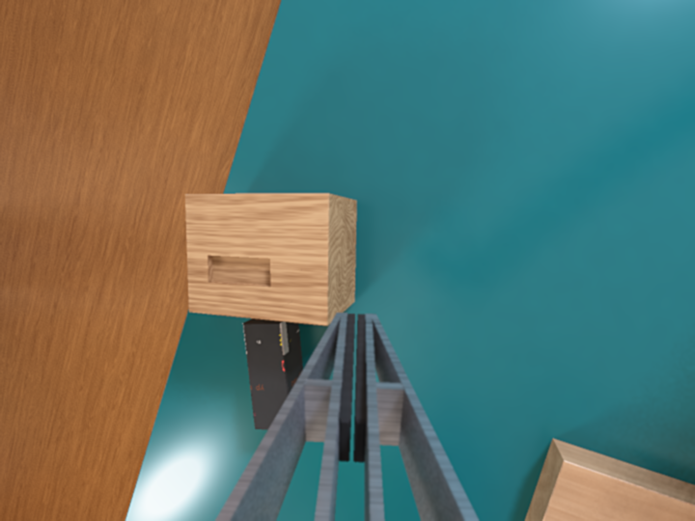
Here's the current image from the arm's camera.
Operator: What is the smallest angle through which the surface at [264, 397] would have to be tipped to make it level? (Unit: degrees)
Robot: Around 0°.
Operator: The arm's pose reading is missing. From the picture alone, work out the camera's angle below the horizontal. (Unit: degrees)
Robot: Around 74°.
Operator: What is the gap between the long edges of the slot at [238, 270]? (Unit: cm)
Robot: Around 1.6 centimetres.
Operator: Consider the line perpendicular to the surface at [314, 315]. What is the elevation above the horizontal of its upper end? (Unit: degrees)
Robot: Around 90°.
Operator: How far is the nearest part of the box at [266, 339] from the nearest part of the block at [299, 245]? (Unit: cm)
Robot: Around 1.2 centimetres.
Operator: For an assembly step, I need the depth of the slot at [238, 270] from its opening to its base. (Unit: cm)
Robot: Around 0.5 centimetres.
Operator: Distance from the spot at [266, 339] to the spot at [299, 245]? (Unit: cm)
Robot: Around 8.5 centimetres.
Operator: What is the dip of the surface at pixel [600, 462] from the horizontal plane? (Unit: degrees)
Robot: Around 90°.
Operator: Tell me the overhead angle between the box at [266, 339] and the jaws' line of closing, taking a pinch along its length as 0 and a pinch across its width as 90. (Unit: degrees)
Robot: Around 83°.
